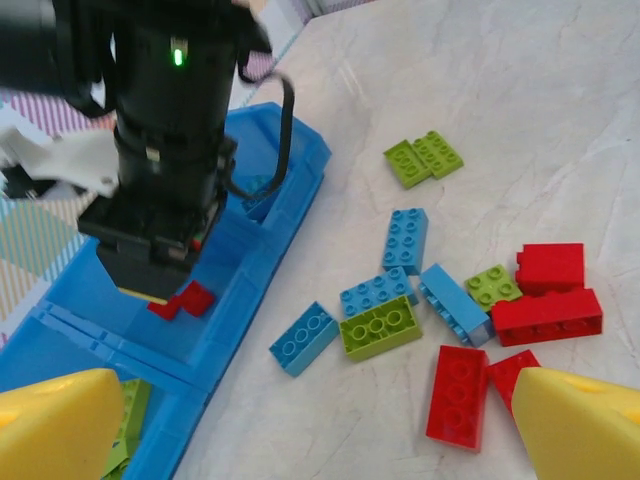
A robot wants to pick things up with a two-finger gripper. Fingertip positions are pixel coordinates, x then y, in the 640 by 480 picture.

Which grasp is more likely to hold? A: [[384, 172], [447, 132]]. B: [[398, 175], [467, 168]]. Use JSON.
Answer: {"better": "A", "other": "finger_hits_object"}

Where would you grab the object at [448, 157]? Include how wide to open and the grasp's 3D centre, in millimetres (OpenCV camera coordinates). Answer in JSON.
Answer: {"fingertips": [[388, 180], [457, 141]], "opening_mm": 84, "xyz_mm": [120, -88, 434]}

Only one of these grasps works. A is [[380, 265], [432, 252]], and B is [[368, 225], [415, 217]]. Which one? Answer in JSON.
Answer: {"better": "A", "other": "finger_hits_object"}

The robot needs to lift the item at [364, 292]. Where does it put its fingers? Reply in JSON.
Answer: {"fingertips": [[376, 273], [433, 266]]}

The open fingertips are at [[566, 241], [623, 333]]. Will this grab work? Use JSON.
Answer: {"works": false, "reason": "off_balance"}

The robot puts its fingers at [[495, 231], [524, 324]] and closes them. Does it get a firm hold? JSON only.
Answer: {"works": false, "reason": "finger_hits_object"}

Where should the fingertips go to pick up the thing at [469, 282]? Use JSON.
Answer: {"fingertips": [[494, 262], [516, 357]]}

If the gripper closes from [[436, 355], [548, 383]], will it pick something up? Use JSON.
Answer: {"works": true}

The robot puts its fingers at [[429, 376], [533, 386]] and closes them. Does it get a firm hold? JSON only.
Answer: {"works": true}

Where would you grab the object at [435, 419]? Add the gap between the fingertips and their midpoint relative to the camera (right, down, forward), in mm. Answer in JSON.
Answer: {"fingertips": [[426, 382], [531, 401]], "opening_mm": 70, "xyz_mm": [113, 106, 275]}

